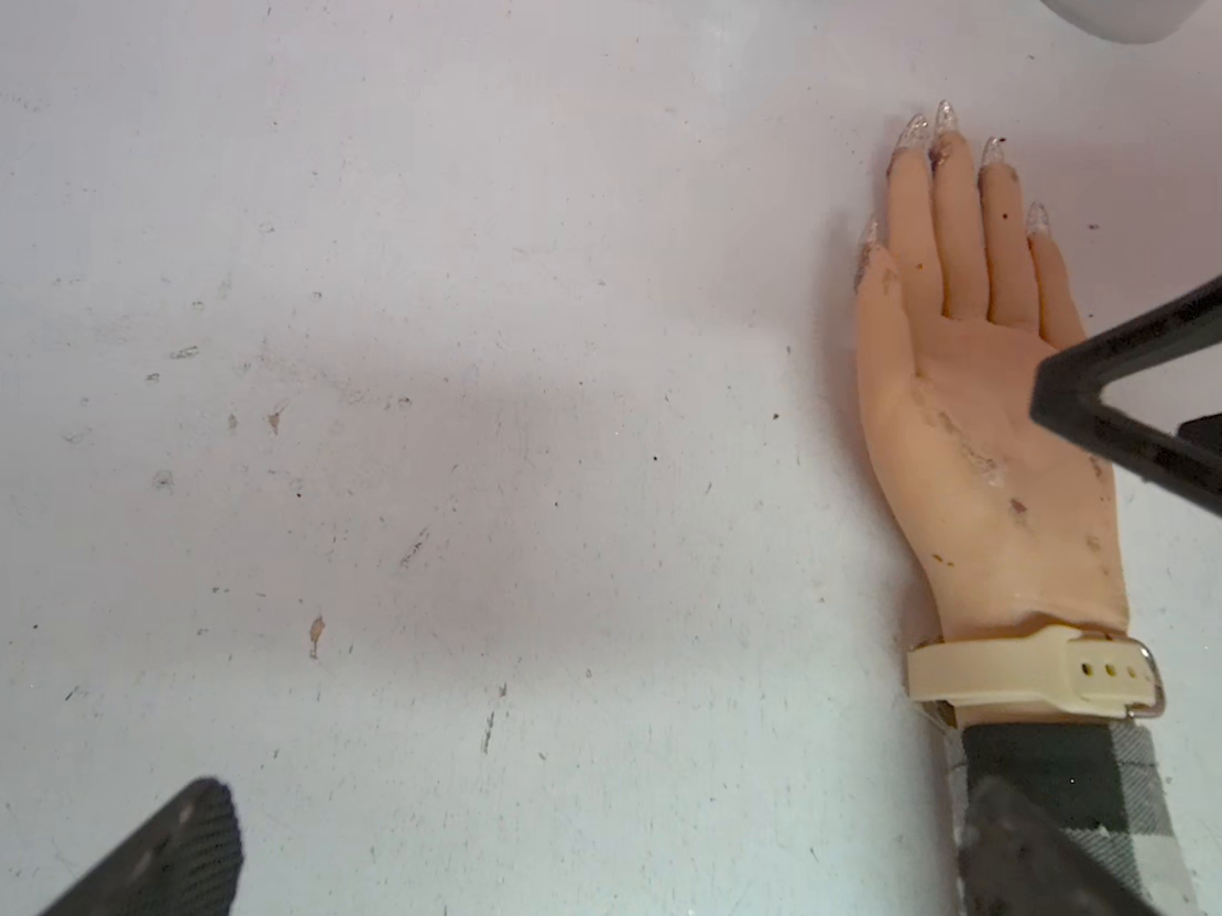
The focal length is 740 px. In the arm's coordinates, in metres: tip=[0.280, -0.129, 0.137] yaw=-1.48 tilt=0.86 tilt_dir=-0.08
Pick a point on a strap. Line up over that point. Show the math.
Strap: pixel (1086, 674)
Going straight down, the gripper lands at: (500, 762)
Offset right in the picture: about 0.147 m
Offset up in the picture: about 0.020 m
Picture right, in the arm's axes = (cos(yaw), sin(yaw)) = (cos(-1.48), sin(-1.48)) = (0.091, -0.996)
Picture up, in the arm's axes = (-sin(yaw), cos(yaw)) = (0.996, 0.091)
Move = offset right * picture right + offset up * picture up = 0.147 * (0.091, -0.996) + 0.020 * (0.996, 0.091) = (0.033, -0.145) m
Goal = tip + move = (0.280, -0.129) + (0.033, -0.145) = (0.313, -0.274) m
Distance to move = sqrt(0.033^2 + (-0.145)^2) = 0.149 m
Lined up to begin with (within 0.02 m)? 0.149 >= 0.02, so no
